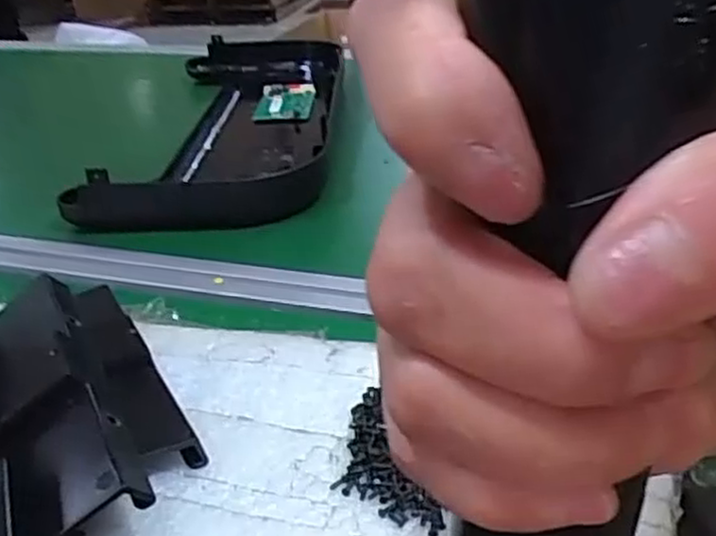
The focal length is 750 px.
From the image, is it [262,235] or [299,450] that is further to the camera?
[262,235]

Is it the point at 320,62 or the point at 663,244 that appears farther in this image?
the point at 320,62

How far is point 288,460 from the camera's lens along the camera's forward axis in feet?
1.13

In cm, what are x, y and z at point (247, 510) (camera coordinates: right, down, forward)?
(-4.7, 10.4, 32.0)

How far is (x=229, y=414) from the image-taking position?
1.221 feet

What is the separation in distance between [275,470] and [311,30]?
266.3 centimetres

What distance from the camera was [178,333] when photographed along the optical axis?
440 millimetres

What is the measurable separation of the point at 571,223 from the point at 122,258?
465 mm

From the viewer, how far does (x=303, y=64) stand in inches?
37.86

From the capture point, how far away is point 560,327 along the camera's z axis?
0.10 meters

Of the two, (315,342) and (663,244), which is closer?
(663,244)

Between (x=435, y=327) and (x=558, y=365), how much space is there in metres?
0.02

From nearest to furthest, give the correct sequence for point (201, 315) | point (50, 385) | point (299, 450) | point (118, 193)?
point (50, 385) < point (299, 450) < point (201, 315) < point (118, 193)

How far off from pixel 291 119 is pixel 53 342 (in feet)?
1.66

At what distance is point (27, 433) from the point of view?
12.43 inches

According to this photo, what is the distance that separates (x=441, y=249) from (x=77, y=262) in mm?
475

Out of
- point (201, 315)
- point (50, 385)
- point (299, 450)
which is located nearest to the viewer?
point (50, 385)

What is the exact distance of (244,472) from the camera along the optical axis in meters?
0.34

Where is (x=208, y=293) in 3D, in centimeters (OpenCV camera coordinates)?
(-9.8, 1.7, 49.1)

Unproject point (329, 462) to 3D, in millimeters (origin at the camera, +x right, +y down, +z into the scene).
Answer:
(-13, 89, 341)

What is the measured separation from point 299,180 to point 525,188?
49.0cm

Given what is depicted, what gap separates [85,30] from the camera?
1487 millimetres

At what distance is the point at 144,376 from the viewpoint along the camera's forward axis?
36.4cm
